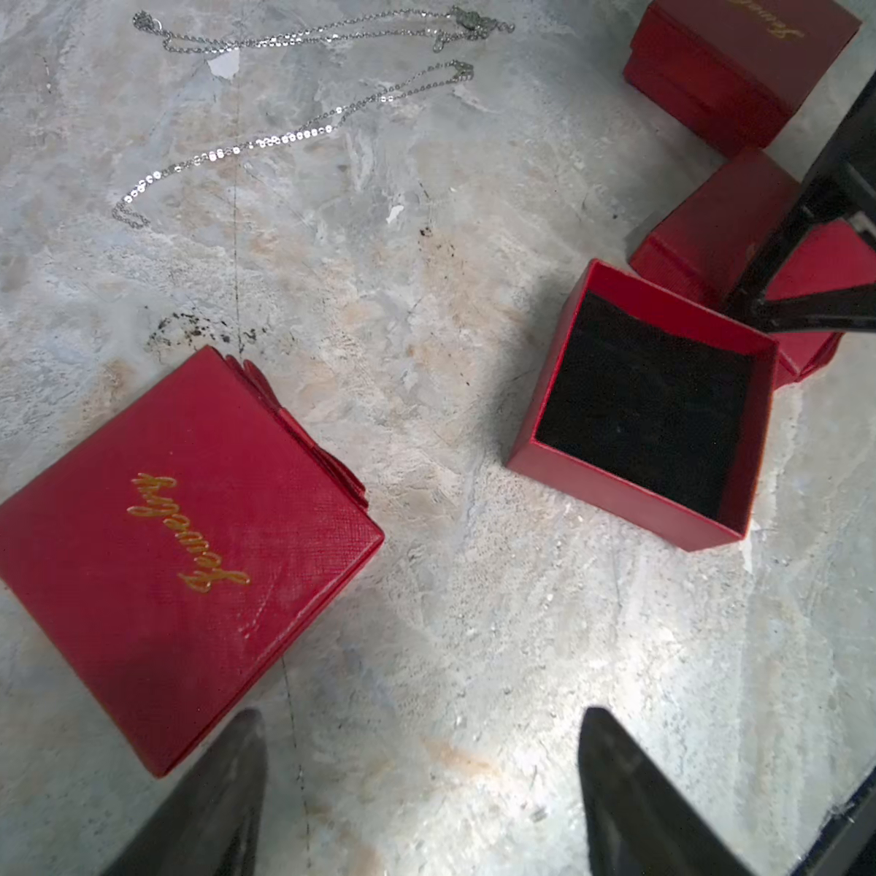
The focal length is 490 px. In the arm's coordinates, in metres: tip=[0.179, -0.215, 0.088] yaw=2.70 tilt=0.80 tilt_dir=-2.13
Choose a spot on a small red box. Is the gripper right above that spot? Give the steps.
Small red box: at (704, 454)
Spot straight below the gripper: (394, 678)
Offset right in the image: about 0.122 m
Offset up in the image: about 0.076 m
Image right, in the arm's axes = (cos(yaw), sin(yaw)) = (cos(2.70), sin(2.70)) = (-0.904, 0.427)
Image up, in the arm's axes = (-sin(yaw), cos(yaw)) = (-0.427, -0.904)
Move = offset right * image right + offset up * image up = 0.122 * (-0.904, 0.427) + 0.076 * (-0.427, -0.904) = (-0.143, -0.017) m
Goal = tip + move = (0.179, -0.215) + (-0.143, -0.017) = (0.036, -0.232) m
Length of the move = sqrt((-0.143)^2 + (-0.017)^2) = 0.144 m
Lined up (within 0.02 m)? 0.144 >= 0.02, so no
